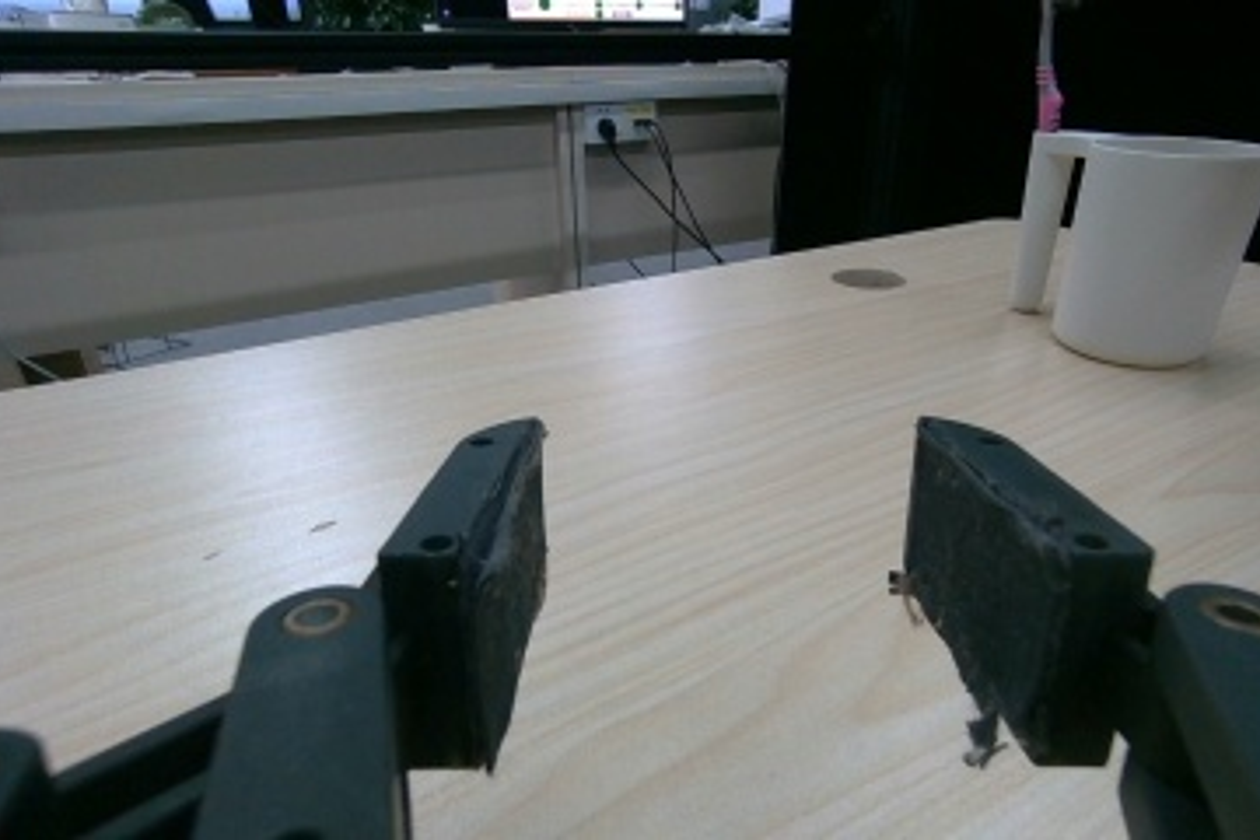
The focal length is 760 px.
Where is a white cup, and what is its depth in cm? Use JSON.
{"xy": [1170, 201], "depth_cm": 32.4}
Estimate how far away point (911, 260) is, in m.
0.552
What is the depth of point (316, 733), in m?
0.054
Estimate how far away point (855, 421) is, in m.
0.315
